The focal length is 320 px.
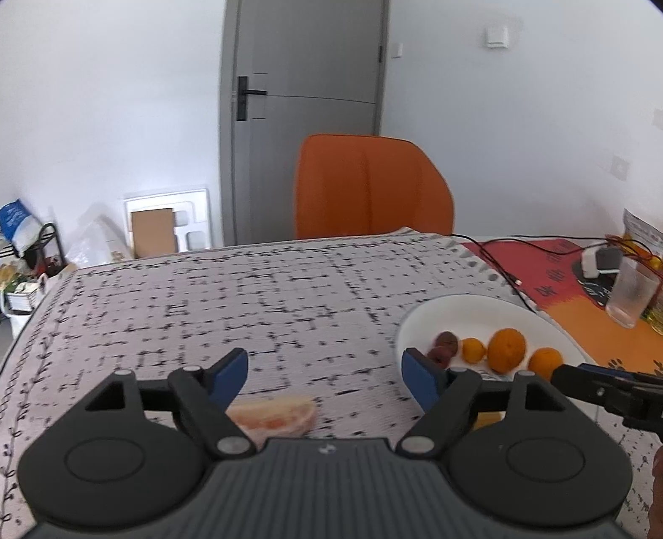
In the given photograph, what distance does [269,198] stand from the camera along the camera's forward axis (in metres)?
1.636

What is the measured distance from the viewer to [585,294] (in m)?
0.432

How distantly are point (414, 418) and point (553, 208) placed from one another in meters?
0.867

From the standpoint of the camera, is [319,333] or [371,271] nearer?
[319,333]

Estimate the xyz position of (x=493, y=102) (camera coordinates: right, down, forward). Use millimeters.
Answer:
(578, -596, 895)

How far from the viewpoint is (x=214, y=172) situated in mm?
1483

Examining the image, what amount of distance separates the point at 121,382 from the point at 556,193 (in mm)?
1030

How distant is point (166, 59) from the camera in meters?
1.111

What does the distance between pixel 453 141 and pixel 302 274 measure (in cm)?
105.6

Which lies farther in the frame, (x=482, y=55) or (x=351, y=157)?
(x=482, y=55)

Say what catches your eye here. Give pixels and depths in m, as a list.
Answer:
- bench (245, 292): 0.356 m
- white plate (477, 305): 0.312 m

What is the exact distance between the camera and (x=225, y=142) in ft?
4.640

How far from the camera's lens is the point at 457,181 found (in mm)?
1163

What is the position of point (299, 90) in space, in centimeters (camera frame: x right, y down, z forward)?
(-16.1, -91.7, 141.8)

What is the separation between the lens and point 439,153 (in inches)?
48.86

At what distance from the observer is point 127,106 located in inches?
45.24

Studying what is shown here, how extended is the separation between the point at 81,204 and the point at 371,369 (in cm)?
174.5

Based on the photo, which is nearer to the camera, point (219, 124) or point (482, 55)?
point (482, 55)
